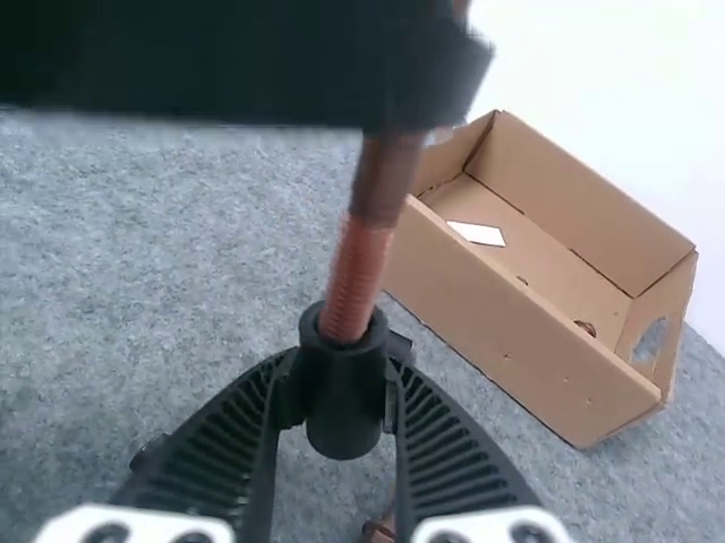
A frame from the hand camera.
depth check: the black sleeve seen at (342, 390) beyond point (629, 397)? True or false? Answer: false
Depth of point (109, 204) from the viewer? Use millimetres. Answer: 291 millimetres
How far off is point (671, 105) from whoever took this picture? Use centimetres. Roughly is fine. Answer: 41 centimetres
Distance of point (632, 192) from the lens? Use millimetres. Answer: 450 millimetres
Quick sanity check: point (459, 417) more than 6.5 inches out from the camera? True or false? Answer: false
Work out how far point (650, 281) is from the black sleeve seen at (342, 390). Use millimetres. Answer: 381 millimetres
